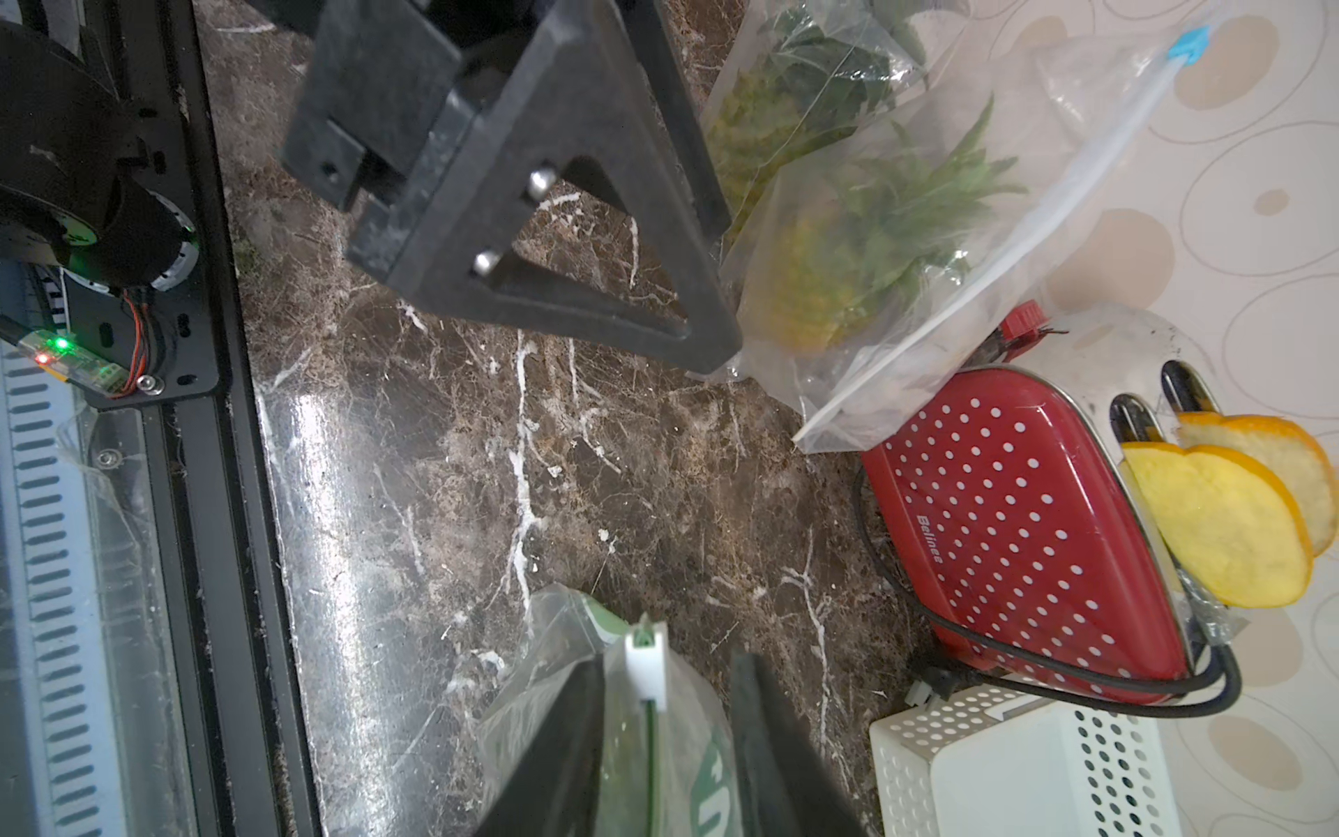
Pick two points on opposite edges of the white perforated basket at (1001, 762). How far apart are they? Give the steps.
Real size ≈ 26.8 cm
Edge pixels: (874, 761), (1164, 761)
Size in the image = 1164 - 874 = 290 px
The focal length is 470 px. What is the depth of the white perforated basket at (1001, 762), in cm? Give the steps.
Depth = focal length × real size / size in the image = 470 × 26.8 / 290 = 43.4 cm
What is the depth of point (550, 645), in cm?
35.3
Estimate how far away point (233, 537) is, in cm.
31.5
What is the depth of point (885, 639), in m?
0.45
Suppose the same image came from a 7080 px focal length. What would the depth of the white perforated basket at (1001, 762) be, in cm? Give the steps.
Depth = focal length × real size / size in the image = 7080 × 26.8 / 290 = 654.3 cm
